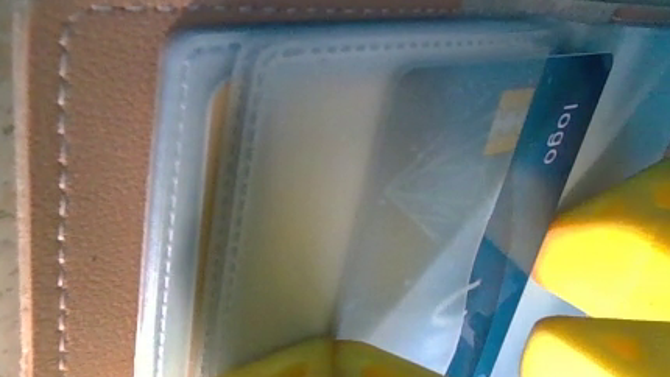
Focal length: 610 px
Measuring horizontal pixel position from the image's left edge, is the wallet located at (94,31) farther from that edge than the bluish credit card located at (564,102)?
Answer:
No
Someone faces the lens and wants the bluish credit card located at (564,102). Starting from the wallet located at (94,31), which way should they reach, their left or right?
Answer:
Left
